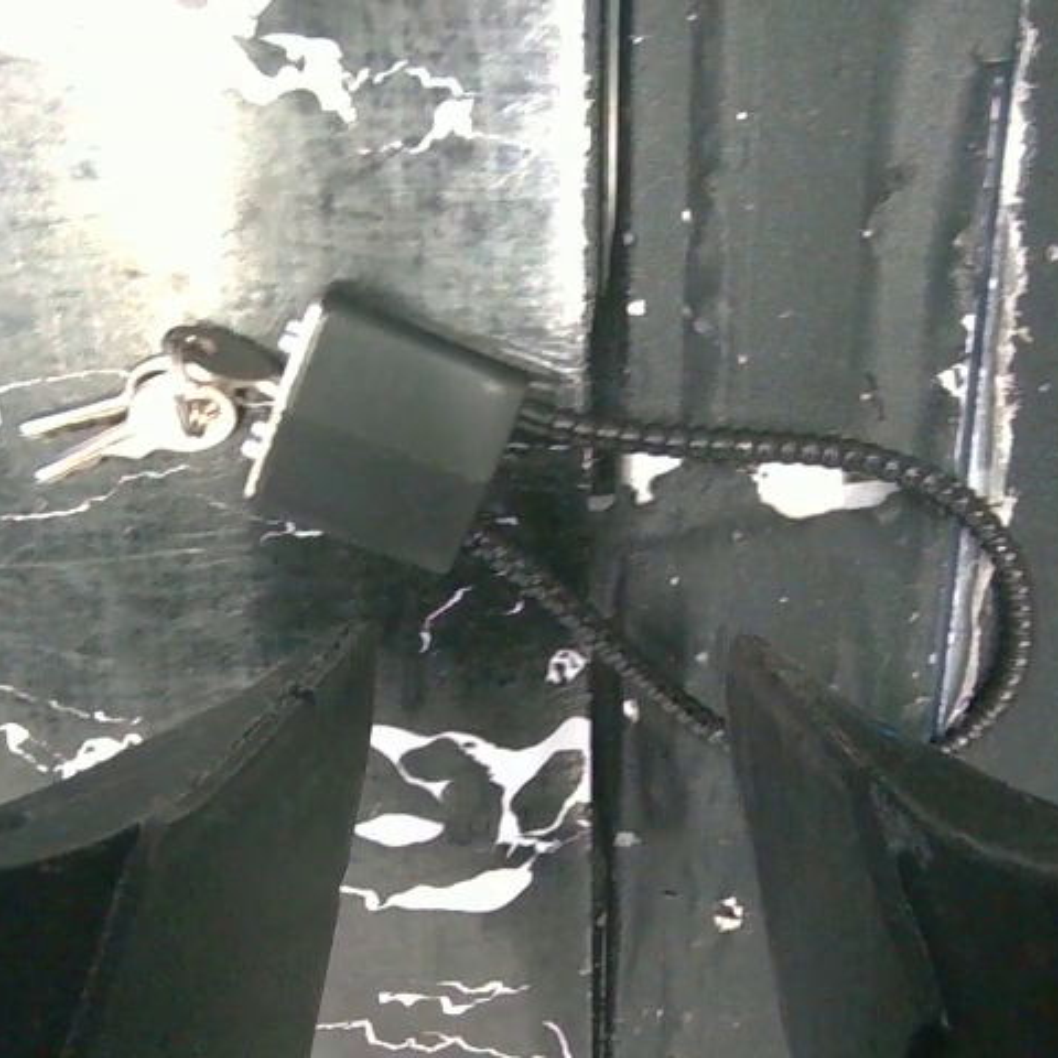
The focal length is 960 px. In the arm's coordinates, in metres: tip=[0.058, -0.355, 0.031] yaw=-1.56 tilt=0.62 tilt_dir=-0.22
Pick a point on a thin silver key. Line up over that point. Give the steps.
Thin silver key: pixel (184, 413)
Spot straight below the gripper: (532, 617)
Gap right in the picture ≈ -0.053 m
Gap up in the picture ≈ 0.037 m
Picture right, in the arm's axes = (cos(yaw), sin(yaw)) = (cos(-1.56), sin(-1.56)) = (0.011, -1.000)
Picture up, in the arm's axes = (-sin(yaw), cos(yaw)) = (1.000, 0.011)
Move = gap right × picture right + gap up × picture up = -0.053 × (0.011, -1.000) + 0.037 × (1.000, 0.011) = (0.036, 0.053) m
Target = tip + move = (0.058, -0.355) + (0.036, 0.053) = (0.094, -0.302) m
Distance to move = √(0.036² + 0.053²) = 0.064 m
Lined up before the move (within 0.02 m)? 0.064 ≥ 0.02, so no
